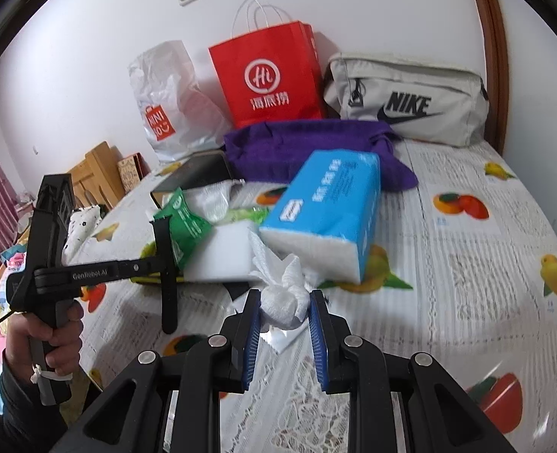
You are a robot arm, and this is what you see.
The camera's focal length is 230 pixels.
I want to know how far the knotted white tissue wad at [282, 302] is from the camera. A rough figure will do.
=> Its depth is about 11 centimetres.
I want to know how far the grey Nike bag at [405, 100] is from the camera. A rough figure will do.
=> Its depth is about 35 centimetres.
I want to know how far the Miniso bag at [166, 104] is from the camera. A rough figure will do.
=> Its depth is about 46 centimetres.
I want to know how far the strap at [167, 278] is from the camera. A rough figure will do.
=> Its depth is about 22 centimetres.
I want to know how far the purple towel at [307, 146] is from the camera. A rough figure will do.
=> Its depth is about 45 centimetres.
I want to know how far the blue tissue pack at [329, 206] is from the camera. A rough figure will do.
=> Its depth is about 20 centimetres.
